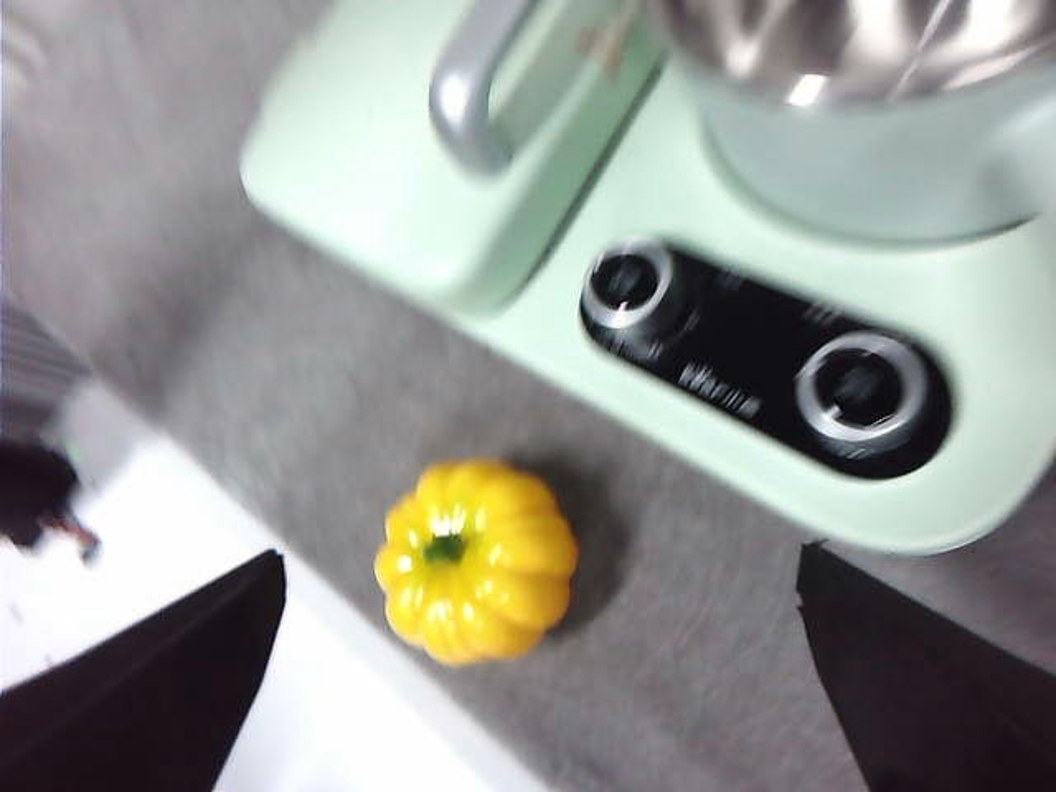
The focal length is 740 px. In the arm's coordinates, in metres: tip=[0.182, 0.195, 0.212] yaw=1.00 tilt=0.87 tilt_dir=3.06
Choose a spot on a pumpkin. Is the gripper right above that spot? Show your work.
Pumpkin: pixel (474, 565)
Spot straight below the gripper: (784, 638)
Error right in the image ≈ -0.099 m
Error up in the image ≈ 0.025 m
Image right, in the arm's axes = (cos(yaw), sin(yaw)) = (cos(1.00), sin(1.00)) = (0.540, 0.841)
Image up, in the arm's axes = (-sin(yaw), cos(yaw)) = (-0.841, 0.540)
Move = error right * image right + error up * image up = -0.099 * (0.540, 0.841) + 0.025 * (-0.841, 0.540) = (-0.074, -0.070) m
New position = tip + move = (0.182, 0.195) + (-0.074, -0.070) = (0.108, 0.125) m
Length of the move = sqrt((-0.074)^2 + (-0.070)^2) = 0.102 m
Lined up (within 0.02 m)? 0.102 >= 0.02, so no
